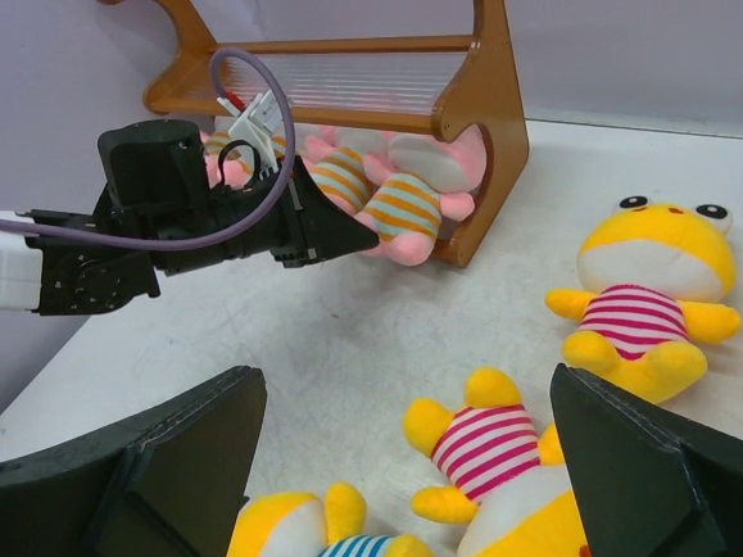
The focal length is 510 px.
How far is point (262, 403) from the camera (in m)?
0.150
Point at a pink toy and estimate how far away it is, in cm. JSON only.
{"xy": [426, 180], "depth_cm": 53.2}
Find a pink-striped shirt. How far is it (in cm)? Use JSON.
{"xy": [637, 317], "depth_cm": 38.0}
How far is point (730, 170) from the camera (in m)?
0.512
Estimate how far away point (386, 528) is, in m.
0.421
